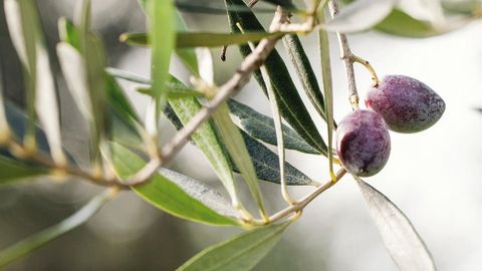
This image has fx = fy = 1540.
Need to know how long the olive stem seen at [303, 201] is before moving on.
close to 2.9cm
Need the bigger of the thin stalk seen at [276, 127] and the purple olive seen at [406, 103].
The thin stalk is the larger one.
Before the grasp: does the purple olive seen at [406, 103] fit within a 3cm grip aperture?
Yes
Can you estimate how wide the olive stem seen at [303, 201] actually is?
My estimate is 0.2cm.
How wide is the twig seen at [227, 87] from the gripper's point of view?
Approximately 0.4cm.
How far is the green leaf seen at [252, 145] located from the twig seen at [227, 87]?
Somewhere around 12.8cm.
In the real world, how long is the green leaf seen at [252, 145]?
close to 7.1cm
